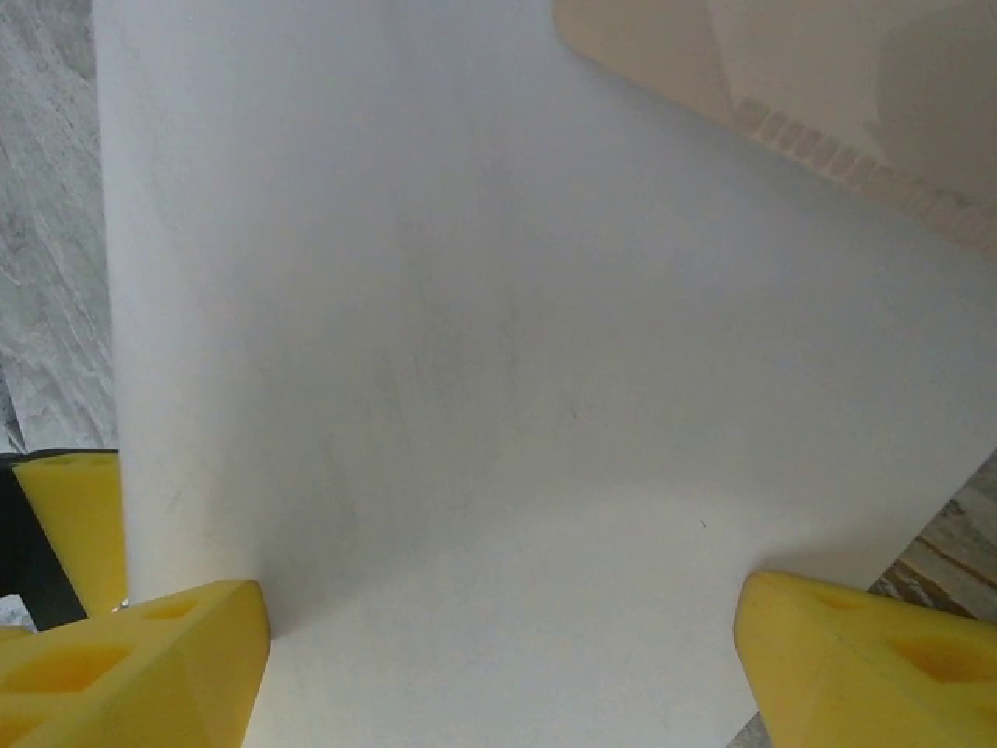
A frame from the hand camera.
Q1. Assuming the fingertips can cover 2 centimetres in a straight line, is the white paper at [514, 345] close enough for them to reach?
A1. Nope.

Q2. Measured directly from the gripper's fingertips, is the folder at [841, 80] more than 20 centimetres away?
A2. Nope.

